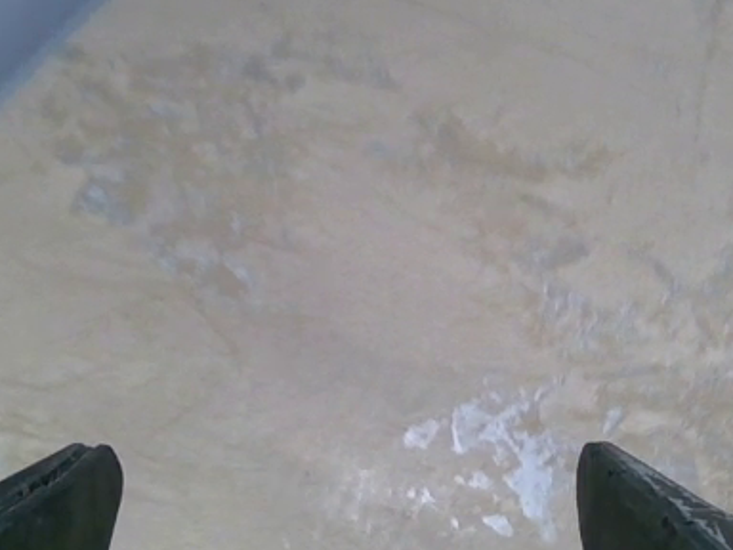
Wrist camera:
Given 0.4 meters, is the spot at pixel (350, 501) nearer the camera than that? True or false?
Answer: true
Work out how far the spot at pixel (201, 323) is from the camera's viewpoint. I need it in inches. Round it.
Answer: 10 inches
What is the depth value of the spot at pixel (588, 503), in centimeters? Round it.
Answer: 14 centimeters
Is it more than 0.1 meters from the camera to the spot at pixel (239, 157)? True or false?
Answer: true
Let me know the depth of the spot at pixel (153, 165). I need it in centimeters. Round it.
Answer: 29 centimeters
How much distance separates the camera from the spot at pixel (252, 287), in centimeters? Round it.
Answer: 26 centimeters
